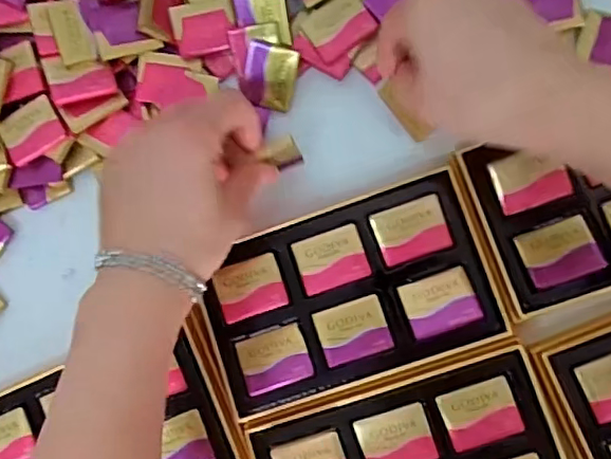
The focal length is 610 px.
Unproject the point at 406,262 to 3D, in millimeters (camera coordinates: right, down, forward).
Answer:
(58, 19, 351)

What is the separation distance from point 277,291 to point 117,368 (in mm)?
117

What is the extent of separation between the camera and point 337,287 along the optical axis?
353 millimetres

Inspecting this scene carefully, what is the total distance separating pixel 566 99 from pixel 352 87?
18.4cm

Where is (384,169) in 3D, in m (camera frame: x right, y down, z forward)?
(0.051, -0.039, 0.401)

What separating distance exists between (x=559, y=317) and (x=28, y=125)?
34.0cm

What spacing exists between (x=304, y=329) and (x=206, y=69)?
0.181m

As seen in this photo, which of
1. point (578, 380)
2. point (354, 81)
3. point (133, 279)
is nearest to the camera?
point (133, 279)

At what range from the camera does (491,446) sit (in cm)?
33.3

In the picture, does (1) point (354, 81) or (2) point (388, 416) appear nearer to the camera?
(2) point (388, 416)

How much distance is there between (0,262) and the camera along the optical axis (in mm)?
418

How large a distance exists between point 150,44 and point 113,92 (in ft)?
0.127

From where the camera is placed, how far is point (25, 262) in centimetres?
41.9

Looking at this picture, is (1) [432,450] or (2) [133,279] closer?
(2) [133,279]

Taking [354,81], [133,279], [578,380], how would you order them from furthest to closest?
[354,81] > [578,380] > [133,279]

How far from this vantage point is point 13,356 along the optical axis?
0.416 metres

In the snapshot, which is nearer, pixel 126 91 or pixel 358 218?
pixel 358 218

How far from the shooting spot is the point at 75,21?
0.380 m

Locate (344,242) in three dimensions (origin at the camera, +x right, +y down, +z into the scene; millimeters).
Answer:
(22, 8, 354)

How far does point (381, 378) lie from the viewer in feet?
1.133

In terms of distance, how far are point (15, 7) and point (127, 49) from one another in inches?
2.88

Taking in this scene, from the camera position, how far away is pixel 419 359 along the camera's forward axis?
343mm

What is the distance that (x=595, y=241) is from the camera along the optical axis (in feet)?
1.096
